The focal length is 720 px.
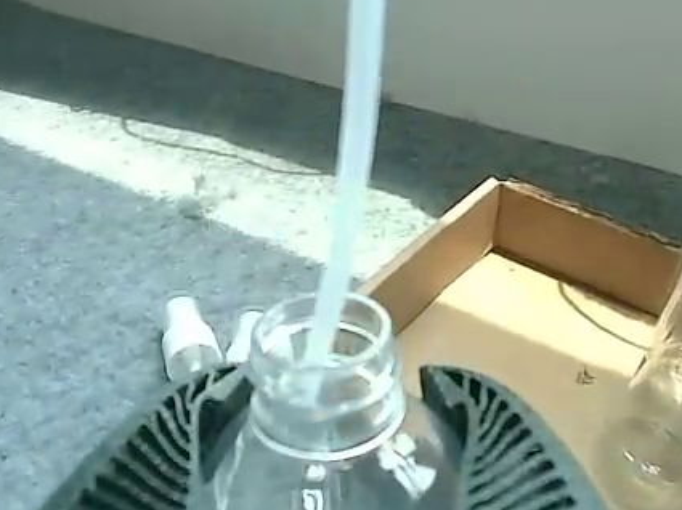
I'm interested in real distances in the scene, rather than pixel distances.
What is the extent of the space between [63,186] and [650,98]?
13.78 inches

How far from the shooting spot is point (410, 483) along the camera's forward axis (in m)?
0.107

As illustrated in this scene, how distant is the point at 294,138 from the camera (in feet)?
1.551

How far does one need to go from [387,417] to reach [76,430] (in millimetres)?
222

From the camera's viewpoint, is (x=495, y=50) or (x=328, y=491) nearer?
(x=328, y=491)

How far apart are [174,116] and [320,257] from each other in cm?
18.6

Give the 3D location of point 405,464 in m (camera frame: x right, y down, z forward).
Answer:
(0.010, 0.031, 0.108)

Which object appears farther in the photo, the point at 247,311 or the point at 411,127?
the point at 411,127

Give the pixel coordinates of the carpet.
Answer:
(2, 201)

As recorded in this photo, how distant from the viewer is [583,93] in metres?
0.439

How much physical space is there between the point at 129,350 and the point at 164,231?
8.8cm

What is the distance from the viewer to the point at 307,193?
0.423 metres

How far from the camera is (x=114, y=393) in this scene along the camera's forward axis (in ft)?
1.013

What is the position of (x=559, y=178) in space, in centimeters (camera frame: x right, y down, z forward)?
(13.2, -4.6, 43.2)

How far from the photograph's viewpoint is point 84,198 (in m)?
0.423

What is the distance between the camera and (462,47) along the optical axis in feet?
1.520

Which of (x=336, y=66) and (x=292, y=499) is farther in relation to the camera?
(x=336, y=66)

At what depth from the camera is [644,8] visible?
0.394 m
